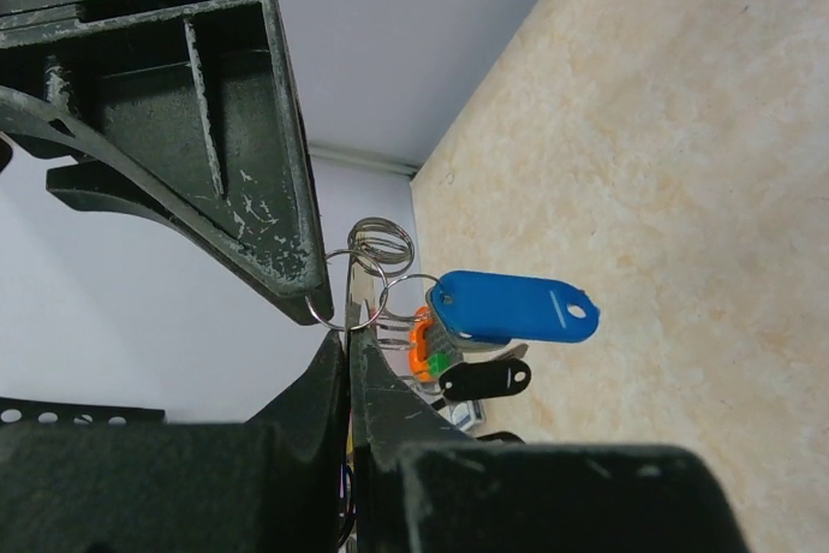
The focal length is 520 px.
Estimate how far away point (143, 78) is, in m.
0.148
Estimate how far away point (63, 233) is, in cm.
82.2
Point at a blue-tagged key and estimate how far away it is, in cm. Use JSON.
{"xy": [496, 309], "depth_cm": 15.1}
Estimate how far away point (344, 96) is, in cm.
95.0
